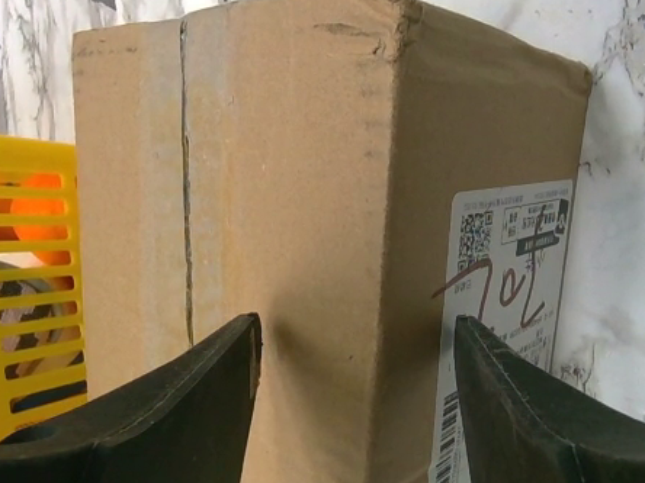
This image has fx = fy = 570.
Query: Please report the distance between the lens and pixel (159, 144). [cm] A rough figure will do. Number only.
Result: 19
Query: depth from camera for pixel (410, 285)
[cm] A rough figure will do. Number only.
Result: 13
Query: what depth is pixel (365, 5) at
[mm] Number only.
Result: 122
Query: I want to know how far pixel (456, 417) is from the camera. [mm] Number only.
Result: 161
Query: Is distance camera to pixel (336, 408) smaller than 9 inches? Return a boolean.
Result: True
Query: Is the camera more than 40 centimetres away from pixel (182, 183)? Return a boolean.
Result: False
